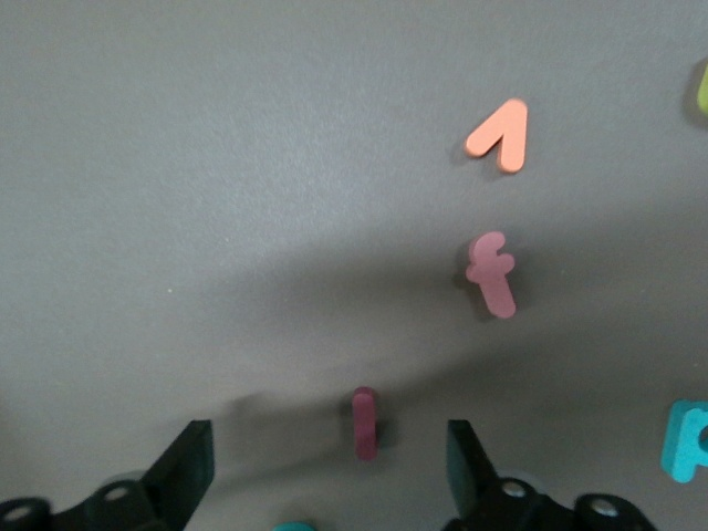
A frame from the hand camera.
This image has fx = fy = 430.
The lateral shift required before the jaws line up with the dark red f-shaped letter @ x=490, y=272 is 0.060m right.
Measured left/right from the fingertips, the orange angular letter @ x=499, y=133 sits 0.062m right.
